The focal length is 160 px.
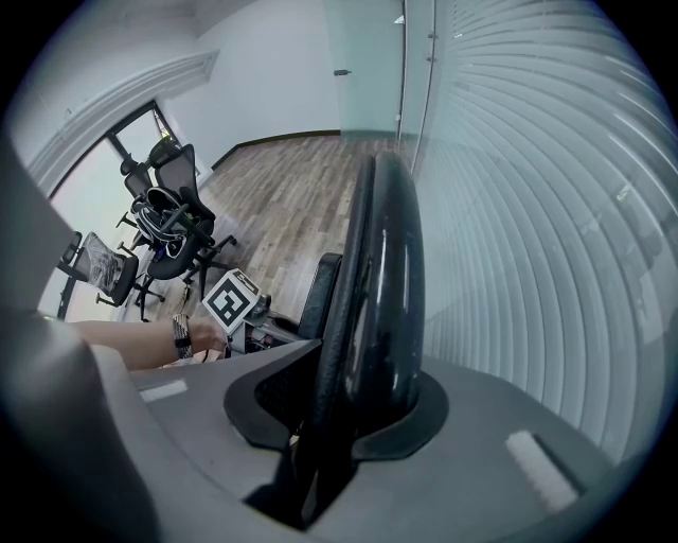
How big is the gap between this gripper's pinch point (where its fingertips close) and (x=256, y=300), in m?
0.182

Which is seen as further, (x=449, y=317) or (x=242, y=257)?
(x=242, y=257)

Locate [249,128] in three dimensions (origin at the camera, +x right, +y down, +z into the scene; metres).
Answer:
(-1.611, -2.351, 2.071)

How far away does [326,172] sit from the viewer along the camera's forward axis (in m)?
1.639

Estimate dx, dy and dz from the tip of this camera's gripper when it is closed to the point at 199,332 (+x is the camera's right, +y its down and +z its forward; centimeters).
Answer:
(-25.2, 7.4, 11.5)

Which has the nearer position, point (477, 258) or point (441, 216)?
point (477, 258)

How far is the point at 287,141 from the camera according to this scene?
2.222 metres

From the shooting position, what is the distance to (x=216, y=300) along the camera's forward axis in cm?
21.3

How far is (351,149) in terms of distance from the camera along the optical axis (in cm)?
186.9

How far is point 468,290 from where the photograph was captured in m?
0.248

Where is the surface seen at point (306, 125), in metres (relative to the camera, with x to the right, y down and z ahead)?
(-0.549, -2.166, 2.031)

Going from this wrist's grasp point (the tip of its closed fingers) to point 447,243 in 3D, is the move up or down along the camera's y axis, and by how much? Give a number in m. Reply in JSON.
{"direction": "up", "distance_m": 0.103}

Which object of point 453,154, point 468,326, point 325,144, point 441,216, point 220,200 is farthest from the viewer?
point 325,144

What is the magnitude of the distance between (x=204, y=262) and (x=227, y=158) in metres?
2.621

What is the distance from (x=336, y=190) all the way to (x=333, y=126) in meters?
1.478

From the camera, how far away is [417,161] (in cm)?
64.5

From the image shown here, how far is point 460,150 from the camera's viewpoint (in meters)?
0.267

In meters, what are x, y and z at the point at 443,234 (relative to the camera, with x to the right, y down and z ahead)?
(0.280, -0.078, 0.393)

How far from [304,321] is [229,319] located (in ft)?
0.443

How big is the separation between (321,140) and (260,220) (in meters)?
1.704

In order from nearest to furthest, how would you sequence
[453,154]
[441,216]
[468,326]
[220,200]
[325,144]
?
[468,326] → [453,154] → [441,216] → [220,200] → [325,144]

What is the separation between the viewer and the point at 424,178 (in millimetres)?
573

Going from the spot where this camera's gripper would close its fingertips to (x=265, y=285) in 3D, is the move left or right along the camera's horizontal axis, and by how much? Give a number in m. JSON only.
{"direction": "left", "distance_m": 0.536}

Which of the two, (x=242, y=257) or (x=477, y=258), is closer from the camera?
(x=477, y=258)

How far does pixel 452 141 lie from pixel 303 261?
104.9 centimetres

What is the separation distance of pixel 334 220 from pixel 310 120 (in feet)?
6.502

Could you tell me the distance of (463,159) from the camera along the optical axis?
0.854ft
